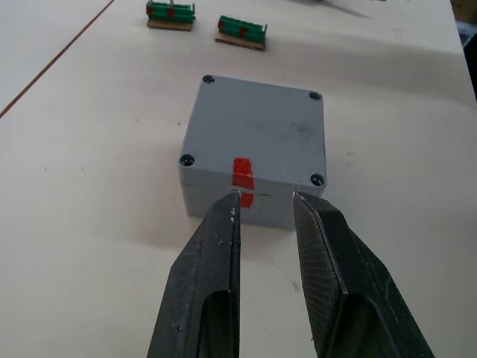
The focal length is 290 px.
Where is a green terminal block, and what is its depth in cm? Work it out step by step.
Location: (231, 26)
Edges: (217, 24), (264, 34)
Apparent size = √((264 - 217)² + (34 - 24)²) = 48 px
True size ≈ 4.7 cm
Distance = focal length × true size / apparent size = 290 × 4.7 / 48 = 28.4 cm
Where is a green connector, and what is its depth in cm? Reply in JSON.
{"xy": [162, 11], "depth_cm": 28.2}
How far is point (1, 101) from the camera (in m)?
0.223
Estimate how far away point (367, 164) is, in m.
0.224
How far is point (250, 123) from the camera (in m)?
0.164
